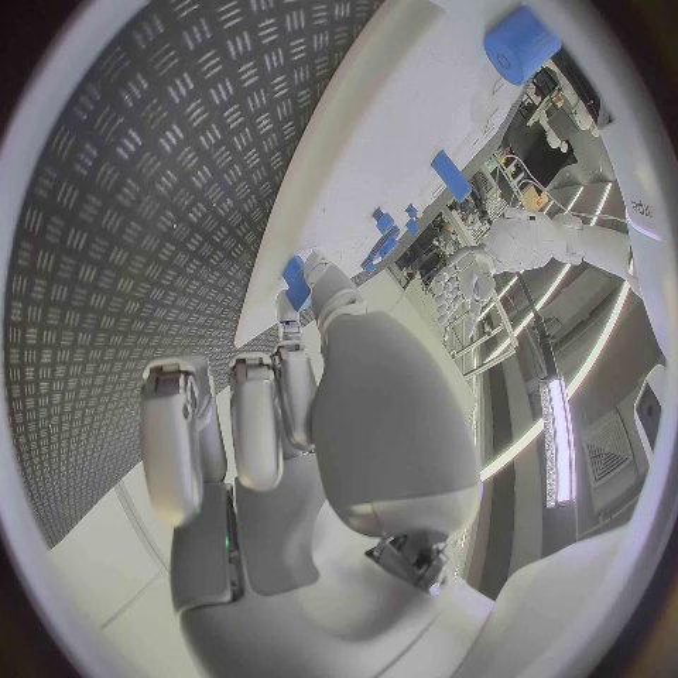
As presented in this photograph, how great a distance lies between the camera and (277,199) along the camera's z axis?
0.079 meters

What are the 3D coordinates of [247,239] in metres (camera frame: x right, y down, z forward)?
(-0.044, -0.041, 0.087)

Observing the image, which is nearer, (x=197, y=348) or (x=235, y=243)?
(x=235, y=243)

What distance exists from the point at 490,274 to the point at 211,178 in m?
0.433

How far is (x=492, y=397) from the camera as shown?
2472 mm

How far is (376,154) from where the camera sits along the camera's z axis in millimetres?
72

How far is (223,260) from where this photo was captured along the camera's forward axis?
0.276 ft

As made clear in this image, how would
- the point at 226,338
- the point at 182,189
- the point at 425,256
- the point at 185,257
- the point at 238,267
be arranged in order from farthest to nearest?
1. the point at 425,256
2. the point at 226,338
3. the point at 238,267
4. the point at 185,257
5. the point at 182,189

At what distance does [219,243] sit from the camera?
74 mm

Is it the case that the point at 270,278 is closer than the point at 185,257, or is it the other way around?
the point at 185,257

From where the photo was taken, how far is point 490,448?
6.369 feet

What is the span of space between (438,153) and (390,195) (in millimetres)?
53

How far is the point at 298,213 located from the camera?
79mm

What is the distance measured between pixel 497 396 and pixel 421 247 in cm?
234.2

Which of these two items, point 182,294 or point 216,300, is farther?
point 216,300

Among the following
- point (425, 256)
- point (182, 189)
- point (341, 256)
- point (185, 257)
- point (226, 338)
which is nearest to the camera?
point (182, 189)

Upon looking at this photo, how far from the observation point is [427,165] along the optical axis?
4.80 inches

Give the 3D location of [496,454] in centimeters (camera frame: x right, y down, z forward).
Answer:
(213.2, 120.7, 180.6)

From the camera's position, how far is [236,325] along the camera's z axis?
145mm

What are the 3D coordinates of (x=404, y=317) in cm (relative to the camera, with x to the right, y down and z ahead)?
(49.9, -12.5, 129.7)

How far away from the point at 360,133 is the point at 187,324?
0.117 meters

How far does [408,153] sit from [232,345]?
0.184m

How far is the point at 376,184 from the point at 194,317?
0.405ft
